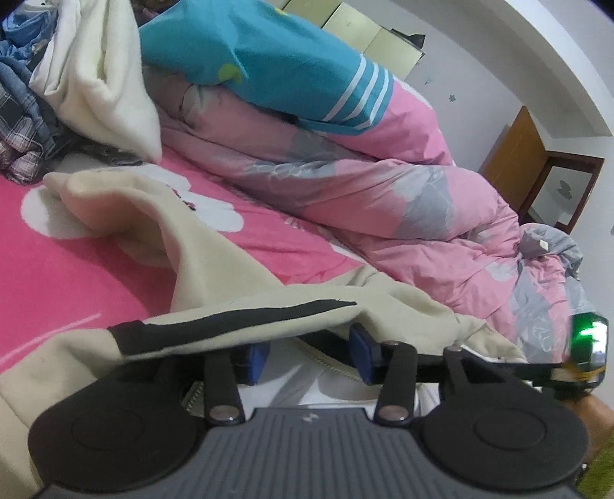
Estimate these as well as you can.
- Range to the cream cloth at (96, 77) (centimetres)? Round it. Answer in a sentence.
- From the viewpoint of this photo, the cream cloth at (96, 77) is 18 cm away.
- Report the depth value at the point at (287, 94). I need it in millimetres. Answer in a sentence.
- The camera sees the point at (287, 94) at a depth of 370 mm.
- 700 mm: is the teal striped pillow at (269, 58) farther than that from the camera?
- no
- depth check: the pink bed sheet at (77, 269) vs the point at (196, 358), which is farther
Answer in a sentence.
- Measured from the camera, the farther of the pink bed sheet at (77, 269) and the point at (196, 358) is the pink bed sheet at (77, 269).
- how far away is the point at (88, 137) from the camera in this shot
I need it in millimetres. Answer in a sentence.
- The camera is separated from the point at (88, 137) by 234 mm.
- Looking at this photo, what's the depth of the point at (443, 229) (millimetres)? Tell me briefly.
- The depth of the point at (443, 229) is 532 mm.
